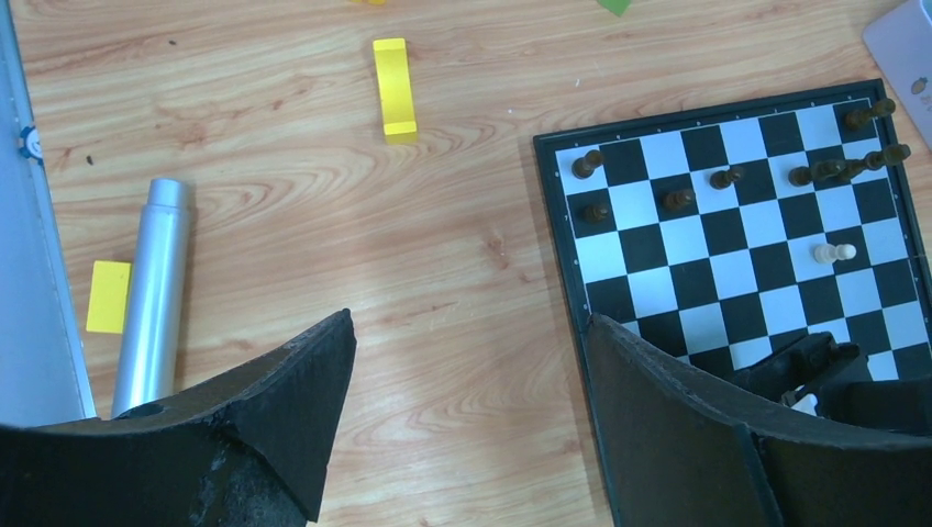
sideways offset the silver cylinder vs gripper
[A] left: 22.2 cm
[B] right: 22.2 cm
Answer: [A] left: 22.2 cm
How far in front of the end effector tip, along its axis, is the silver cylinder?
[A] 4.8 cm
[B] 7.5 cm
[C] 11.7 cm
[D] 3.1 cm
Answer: [C] 11.7 cm
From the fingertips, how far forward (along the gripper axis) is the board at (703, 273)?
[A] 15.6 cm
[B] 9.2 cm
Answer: [A] 15.6 cm
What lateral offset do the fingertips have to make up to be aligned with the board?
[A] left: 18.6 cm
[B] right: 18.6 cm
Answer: [B] right: 18.6 cm
